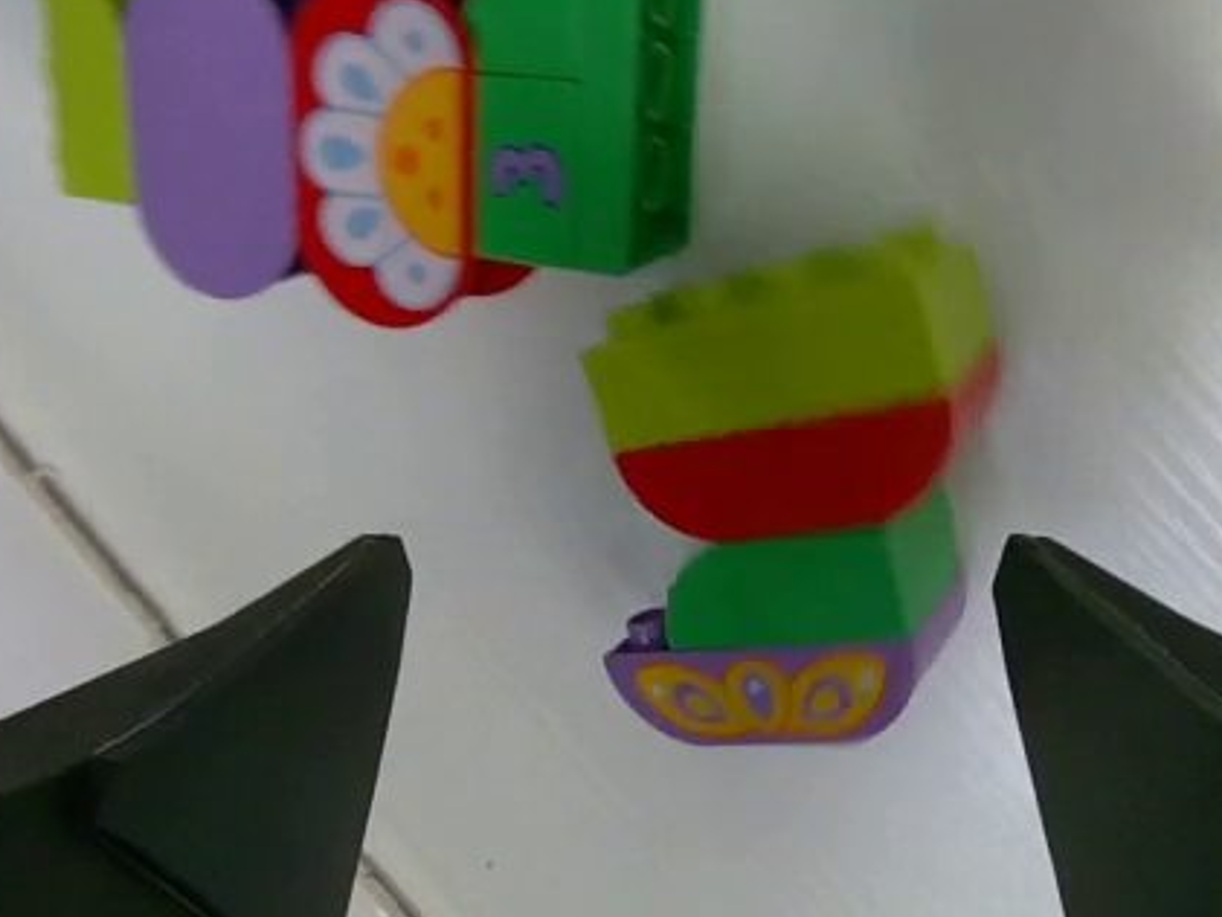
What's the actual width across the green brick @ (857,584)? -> about 1.8cm
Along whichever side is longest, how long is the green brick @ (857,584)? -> about 5.2cm
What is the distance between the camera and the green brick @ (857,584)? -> about 18.5cm
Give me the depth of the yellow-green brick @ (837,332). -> about 17.5cm
